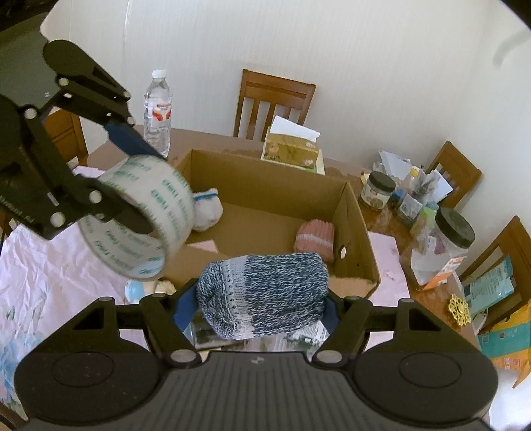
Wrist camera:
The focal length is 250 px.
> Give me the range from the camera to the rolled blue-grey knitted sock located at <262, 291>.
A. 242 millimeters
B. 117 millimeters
B.
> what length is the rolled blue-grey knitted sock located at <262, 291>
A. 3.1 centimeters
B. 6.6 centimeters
B.
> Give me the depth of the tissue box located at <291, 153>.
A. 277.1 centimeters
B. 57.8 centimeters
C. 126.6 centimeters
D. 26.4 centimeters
B.
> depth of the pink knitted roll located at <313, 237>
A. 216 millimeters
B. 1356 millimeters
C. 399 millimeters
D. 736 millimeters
C.
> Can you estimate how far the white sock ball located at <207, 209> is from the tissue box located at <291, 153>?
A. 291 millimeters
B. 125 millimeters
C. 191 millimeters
A.
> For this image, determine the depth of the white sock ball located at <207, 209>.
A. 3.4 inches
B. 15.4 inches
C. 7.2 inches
B.
